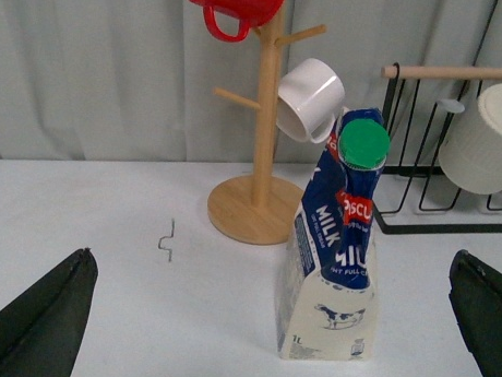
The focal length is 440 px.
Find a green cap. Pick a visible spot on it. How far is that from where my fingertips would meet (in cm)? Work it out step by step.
Where the fingertips would meet: at (262, 253), depth ~ 10.2 cm
Green cap: at (363, 143), depth ~ 26.9 cm
Forward = object depth - fingertip depth = 26.9 - 10.2 = 16.7 cm
Right of the fingertips ~ 7.7 cm
Down from the fingertips ~ -3.3 cm
Total distance = sqrt(forward**2 + right**2 + down**2) = sqrt(16.7**2 + 7.7**2 + (-3.3)**2) = 18.7 cm
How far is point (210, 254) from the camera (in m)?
0.470
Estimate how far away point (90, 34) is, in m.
0.498
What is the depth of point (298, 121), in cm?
46.9
